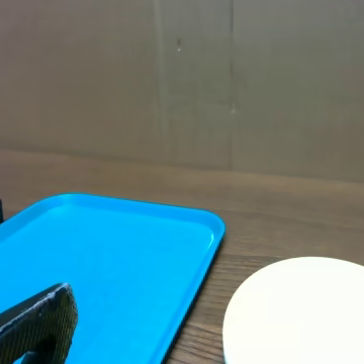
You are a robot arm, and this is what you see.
> Specify the displacement of the fingertips to the plate at (309, 308), resolved along the gripper's left-right, up-down and forward-back axes. Answer in centimetres. Positive means left and down and forward.
[-7.7, 17.8, 17.2]
> If I'm looking through this camera, how far away is the tray at (63, 267)? Answer in centimetres.
38.6
> Which side of the fingers is the tray at (63, 267) on, and how far over? Answer in centimetres. Count left as positive.
20.0
